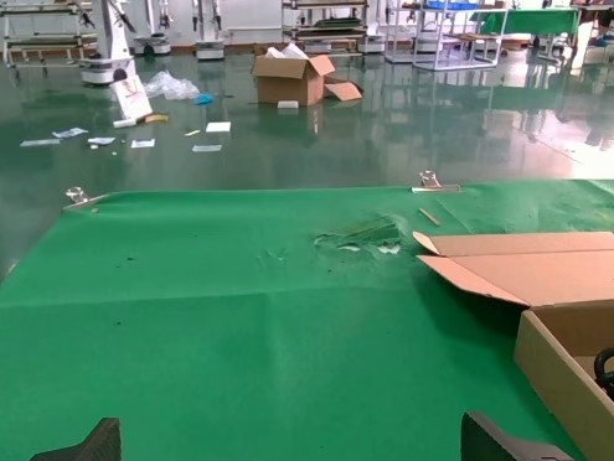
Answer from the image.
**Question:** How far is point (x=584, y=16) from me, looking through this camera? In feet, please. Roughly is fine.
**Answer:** around 16 feet

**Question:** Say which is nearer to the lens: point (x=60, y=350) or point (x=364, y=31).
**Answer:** point (x=60, y=350)

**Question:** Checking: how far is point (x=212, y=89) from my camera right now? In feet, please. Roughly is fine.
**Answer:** around 15 feet

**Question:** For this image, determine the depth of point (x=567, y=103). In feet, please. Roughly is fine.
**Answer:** around 13 feet

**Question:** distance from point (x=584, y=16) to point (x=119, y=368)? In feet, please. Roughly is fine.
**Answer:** around 19 feet

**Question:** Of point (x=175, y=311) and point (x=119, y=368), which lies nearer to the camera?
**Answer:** point (x=119, y=368)

